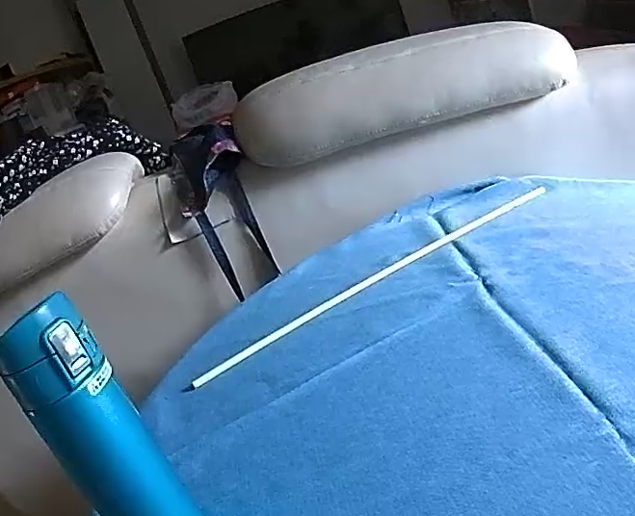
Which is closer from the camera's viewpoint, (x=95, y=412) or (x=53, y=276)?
(x=95, y=412)

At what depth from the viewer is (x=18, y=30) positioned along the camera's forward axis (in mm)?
4370

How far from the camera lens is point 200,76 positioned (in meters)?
4.549

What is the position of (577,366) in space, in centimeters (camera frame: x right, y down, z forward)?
(21.5, 8.2, 45.1)

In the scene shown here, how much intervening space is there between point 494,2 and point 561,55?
414.8 centimetres

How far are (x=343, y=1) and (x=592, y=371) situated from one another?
4.534m

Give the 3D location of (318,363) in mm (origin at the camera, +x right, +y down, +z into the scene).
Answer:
(1, 106, 589)

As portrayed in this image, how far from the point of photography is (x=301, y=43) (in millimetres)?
4506

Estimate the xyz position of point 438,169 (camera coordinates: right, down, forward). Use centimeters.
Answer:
(17.9, -13.9, 88.3)

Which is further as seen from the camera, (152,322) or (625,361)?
(152,322)

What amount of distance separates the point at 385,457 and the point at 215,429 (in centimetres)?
18.8

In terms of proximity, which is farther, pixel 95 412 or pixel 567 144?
pixel 567 144

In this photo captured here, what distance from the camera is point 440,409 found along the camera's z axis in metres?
0.458

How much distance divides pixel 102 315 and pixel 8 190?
0.274 metres

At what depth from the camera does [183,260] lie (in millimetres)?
920

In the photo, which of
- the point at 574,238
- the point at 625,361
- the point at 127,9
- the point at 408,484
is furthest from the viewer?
the point at 127,9

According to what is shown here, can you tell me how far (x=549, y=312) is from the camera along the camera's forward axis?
1.760 feet

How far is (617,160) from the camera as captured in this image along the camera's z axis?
0.859 metres

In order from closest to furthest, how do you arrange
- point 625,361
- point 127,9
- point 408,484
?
point 408,484
point 625,361
point 127,9

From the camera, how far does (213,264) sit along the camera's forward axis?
922mm

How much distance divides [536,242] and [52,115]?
321.8cm

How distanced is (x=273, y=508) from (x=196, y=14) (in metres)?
4.691

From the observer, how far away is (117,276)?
0.921 m
